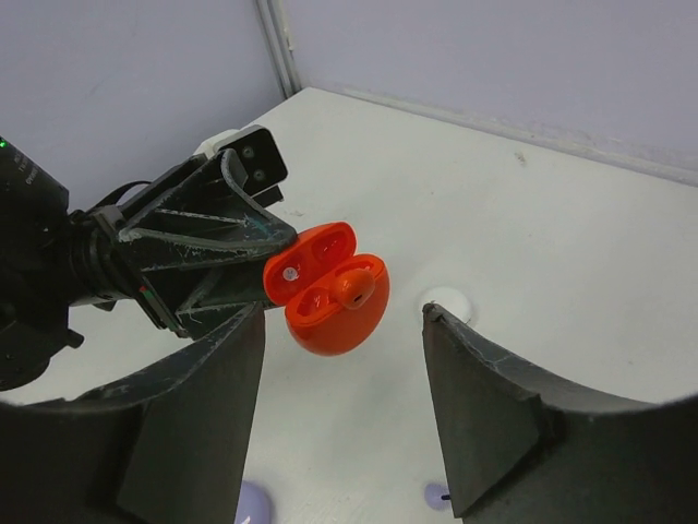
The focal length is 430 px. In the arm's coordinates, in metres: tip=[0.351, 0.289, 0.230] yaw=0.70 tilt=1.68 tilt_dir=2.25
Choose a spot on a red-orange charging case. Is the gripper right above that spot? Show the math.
Red-orange charging case: pixel (333, 289)
Going straight down, the gripper lands at: (399, 500)
Error right in the picture: about -0.005 m
Error up in the picture: about 0.017 m
Picture right, in the arm's axes = (cos(yaw), sin(yaw)) = (cos(0.70), sin(0.70)) = (0.765, 0.644)
Picture up, in the arm's axes = (-sin(yaw), cos(yaw)) = (-0.644, 0.765)
Move = error right * picture right + error up * picture up = -0.005 * (0.765, 0.644) + 0.017 * (-0.644, 0.765) = (-0.015, 0.010) m
New position = tip + move = (0.351, 0.289) + (-0.015, 0.010) = (0.336, 0.299) m
Distance to move = sqrt((-0.015)^2 + 0.010^2) = 0.018 m
Lined up (within 0.02 m)? 0.018 < 0.02, so yes
